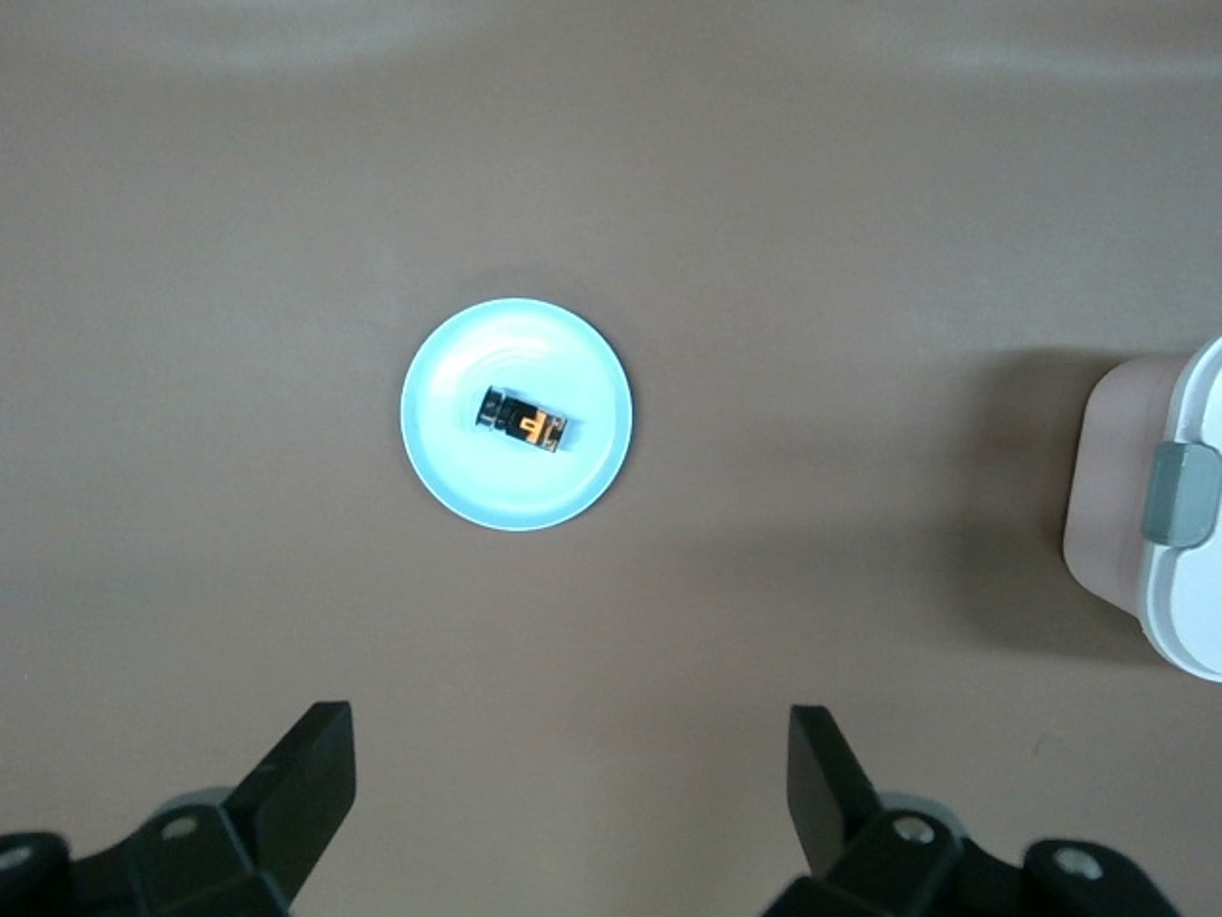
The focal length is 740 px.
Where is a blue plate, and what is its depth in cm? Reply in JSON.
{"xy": [527, 348], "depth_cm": 59.7}
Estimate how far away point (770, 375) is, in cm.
60.6
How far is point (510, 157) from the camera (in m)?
0.59
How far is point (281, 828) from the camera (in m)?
0.12
